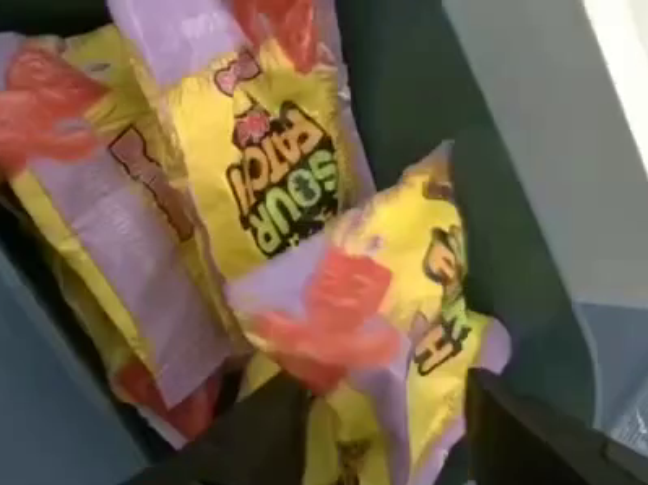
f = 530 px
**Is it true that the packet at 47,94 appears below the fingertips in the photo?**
nope

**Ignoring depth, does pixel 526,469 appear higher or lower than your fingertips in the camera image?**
lower

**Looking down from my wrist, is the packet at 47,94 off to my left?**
yep

